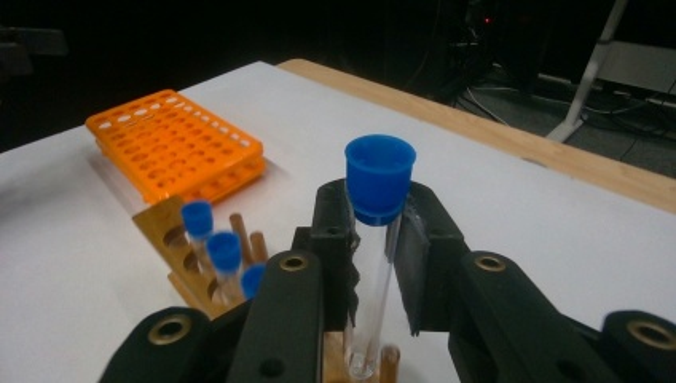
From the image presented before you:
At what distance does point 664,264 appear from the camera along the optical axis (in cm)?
29.1

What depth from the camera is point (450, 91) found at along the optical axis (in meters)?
1.792

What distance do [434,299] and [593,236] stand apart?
1.052 feet

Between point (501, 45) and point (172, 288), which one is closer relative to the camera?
point (172, 288)

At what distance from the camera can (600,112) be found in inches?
64.68

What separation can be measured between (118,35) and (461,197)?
3.372ft

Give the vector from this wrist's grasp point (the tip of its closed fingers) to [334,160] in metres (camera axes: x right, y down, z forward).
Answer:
(-0.013, -0.045, 0.322)

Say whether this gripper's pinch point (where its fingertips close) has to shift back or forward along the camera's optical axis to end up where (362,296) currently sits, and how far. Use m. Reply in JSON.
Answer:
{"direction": "back", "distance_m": 0.025}

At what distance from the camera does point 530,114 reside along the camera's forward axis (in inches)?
68.09

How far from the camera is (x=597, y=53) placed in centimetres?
135.4

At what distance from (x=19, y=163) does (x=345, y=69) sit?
1.513 meters

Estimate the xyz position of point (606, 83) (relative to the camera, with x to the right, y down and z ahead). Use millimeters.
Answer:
(1380, -550, 1761)

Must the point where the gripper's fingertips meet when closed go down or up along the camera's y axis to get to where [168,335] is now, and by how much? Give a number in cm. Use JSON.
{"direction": "down", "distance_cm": 1.7}

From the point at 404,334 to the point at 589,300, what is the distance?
14.9 cm

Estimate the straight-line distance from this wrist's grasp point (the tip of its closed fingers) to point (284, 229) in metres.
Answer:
0.246

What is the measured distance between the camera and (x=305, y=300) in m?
0.056

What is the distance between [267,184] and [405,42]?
139.7 cm

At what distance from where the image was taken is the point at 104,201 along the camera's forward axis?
0.396 meters

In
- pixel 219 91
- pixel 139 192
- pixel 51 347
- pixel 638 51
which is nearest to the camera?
pixel 51 347

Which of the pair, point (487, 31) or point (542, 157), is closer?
point (542, 157)

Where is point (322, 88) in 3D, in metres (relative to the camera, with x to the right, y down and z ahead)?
(-0.025, -0.177, 0.598)

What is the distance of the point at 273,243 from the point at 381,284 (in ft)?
0.851

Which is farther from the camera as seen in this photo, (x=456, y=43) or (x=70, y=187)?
(x=456, y=43)

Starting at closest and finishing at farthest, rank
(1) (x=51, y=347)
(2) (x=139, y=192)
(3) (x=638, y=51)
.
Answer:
(1) (x=51, y=347) < (2) (x=139, y=192) < (3) (x=638, y=51)

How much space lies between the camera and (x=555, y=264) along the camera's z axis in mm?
297

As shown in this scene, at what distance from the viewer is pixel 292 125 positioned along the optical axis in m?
0.508

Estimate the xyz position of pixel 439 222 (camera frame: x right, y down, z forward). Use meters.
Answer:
(0.023, 0.007, 0.077)
